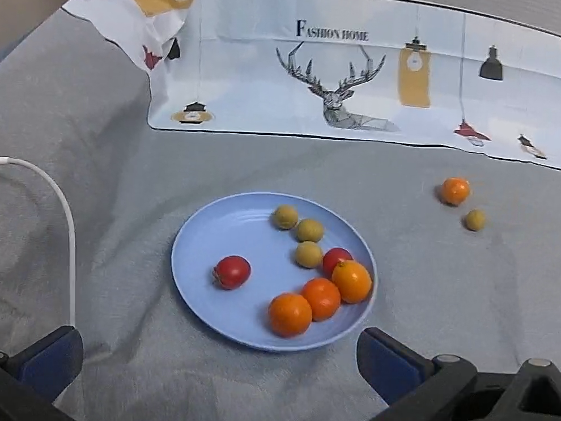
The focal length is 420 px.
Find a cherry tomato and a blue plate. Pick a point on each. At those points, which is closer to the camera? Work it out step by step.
Cherry tomato: at (233, 271), depth ≈ 37.6 cm
Blue plate: at (233, 225), depth ≈ 44.3 cm
Comparison: 37.6 < 44.3
Closer: cherry tomato
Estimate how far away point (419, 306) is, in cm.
38.0
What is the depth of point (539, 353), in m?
0.326
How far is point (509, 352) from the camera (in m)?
0.332
